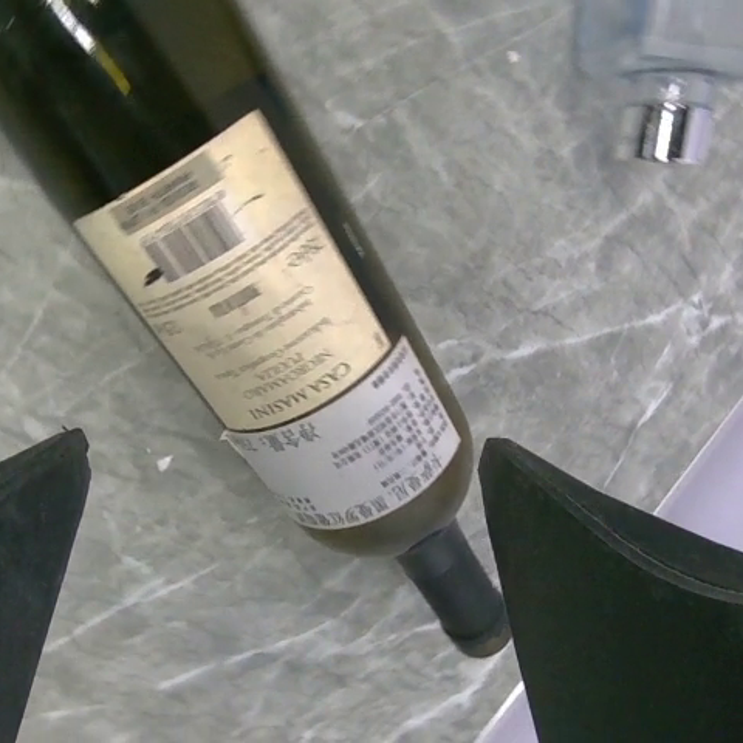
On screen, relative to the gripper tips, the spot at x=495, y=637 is lower.
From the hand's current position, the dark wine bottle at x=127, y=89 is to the left.
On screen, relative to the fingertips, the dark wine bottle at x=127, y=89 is higher.
